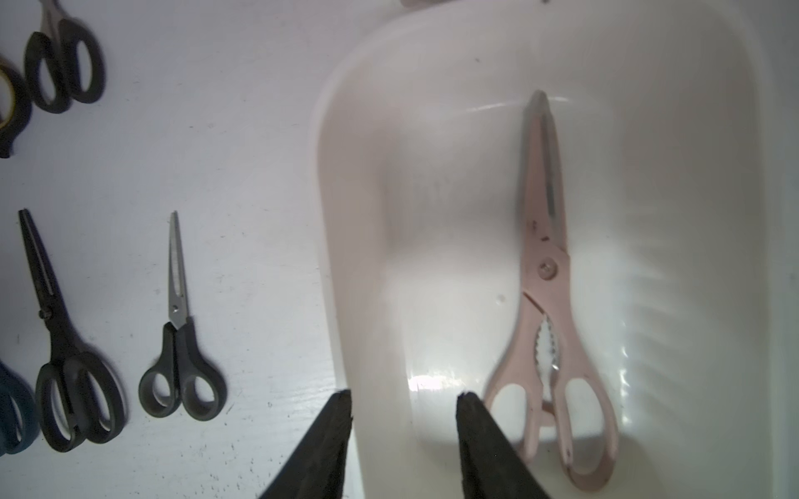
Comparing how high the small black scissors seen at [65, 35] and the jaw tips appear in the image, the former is higher.
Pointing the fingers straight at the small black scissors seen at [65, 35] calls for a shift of 22.9 cm to the left and 12.4 cm up.
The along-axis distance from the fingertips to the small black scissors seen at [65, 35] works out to 16.6 cm.
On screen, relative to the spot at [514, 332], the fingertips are lower.
